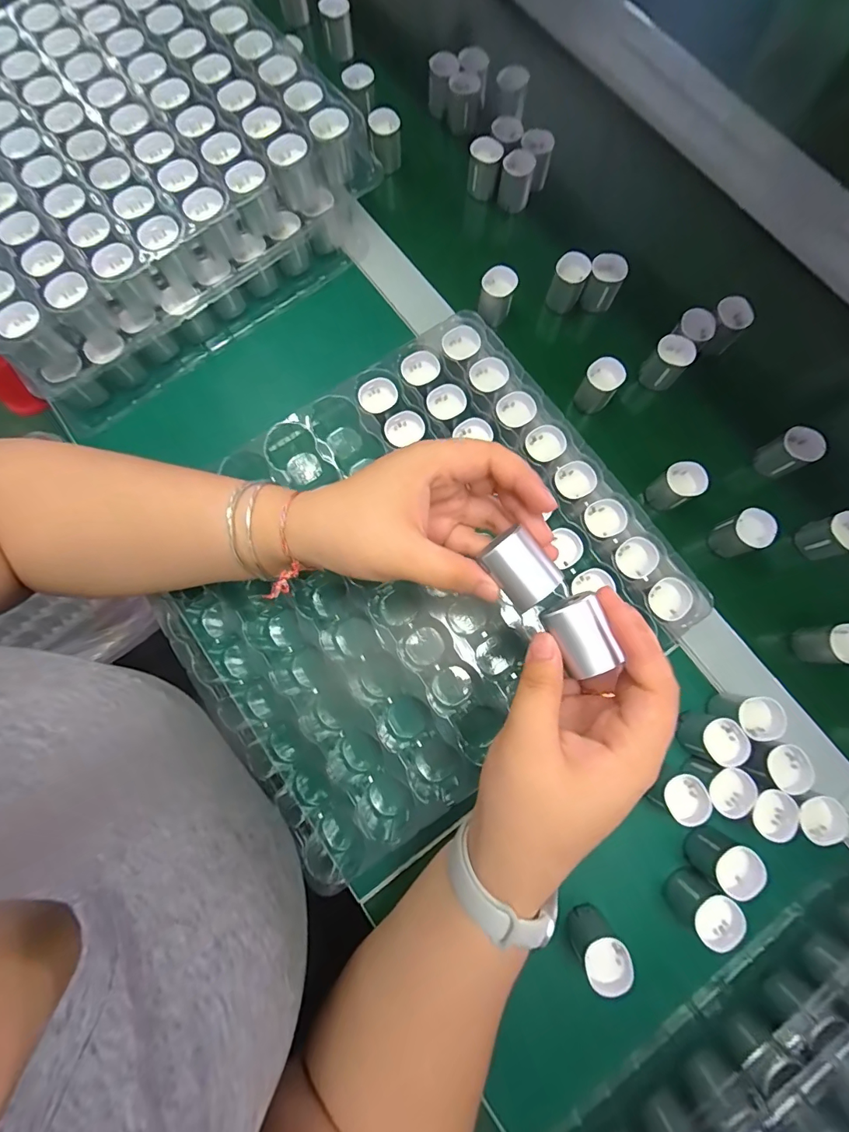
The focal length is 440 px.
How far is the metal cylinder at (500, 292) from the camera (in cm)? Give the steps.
Endpoints: (506, 265), (486, 323)
True size ≈ 5.5 cm
Apparent size = sqrt((506 - 486)^2 + (323 - 265)^2) = 61 px
Distance from the camera = focal length * true size / apparent size = 440 * 5.5 / 61 = 39.7 cm
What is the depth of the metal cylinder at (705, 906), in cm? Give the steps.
Endpoints: (671, 875), (740, 944)
True size ≈ 6.5 cm
Apparent size = sqrt((740 - 671)^2 + (944 - 875)^2) = 98 px
Distance from the camera = focal length * true size / apparent size = 440 * 6.5 / 98 = 29.2 cm
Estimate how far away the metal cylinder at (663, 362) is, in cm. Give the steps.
Endpoints: (686, 337), (648, 390)
True size ≈ 5.6 cm
Apparent size = sqrt((686 - 648)^2 + (390 - 337)^2) = 65 px
Distance from the camera = focal length * true size / apparent size = 440 * 5.6 / 65 = 37.9 cm
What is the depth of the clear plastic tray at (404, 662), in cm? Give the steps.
Endpoints: (226, 737), (590, 447)
True size ≈ 35.7 cm
Apparent size = sqrt((590 - 226)^2 + (737 - 447)^2) = 465 px
Distance from the camera = focal length * true size / apparent size = 440 * 35.7 / 465 = 33.8 cm
